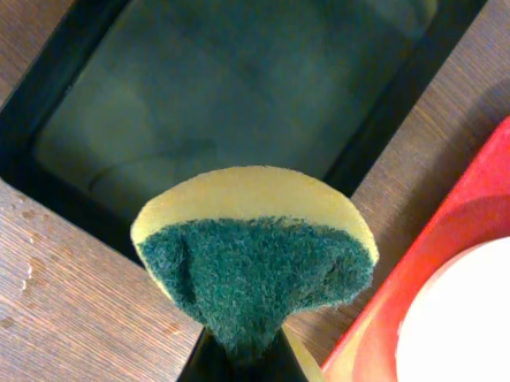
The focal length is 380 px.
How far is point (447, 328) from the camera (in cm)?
27.9
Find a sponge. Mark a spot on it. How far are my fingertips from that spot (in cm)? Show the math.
Where the fingertips would meet: at (243, 326), depth ~ 9.5 cm
Sponge: at (253, 243), depth ~ 6.9 cm
Forward = object depth - fingertip depth = 6.9 - 9.5 = -2.6 cm
Right of the fingertips ~ 0.2 cm
Down from the fingertips ~ -2.5 cm
Total distance = sqrt(forward**2 + right**2 + down**2) = sqrt((-2.6)**2 + 0.2**2 + (-2.5)**2) = 3.6 cm
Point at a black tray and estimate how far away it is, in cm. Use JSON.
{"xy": [238, 76], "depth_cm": 25.0}
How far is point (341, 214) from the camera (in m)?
0.074
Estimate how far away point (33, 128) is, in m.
0.229
